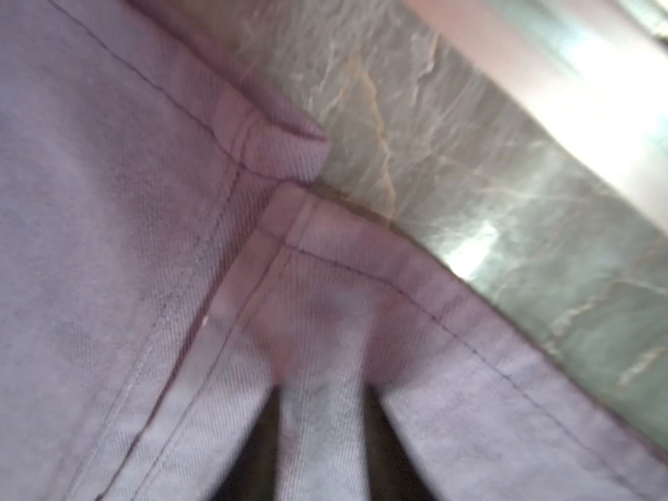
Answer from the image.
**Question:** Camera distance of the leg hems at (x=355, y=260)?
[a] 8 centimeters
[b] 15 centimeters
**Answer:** a

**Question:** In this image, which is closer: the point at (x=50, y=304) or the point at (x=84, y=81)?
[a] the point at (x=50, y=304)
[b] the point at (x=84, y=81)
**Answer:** b

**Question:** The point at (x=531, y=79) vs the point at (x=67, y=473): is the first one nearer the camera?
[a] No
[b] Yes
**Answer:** b

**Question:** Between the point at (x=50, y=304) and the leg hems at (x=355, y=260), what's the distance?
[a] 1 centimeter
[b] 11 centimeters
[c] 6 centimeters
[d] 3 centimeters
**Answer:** b

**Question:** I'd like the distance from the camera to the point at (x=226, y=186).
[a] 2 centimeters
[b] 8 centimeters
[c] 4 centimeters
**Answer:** b

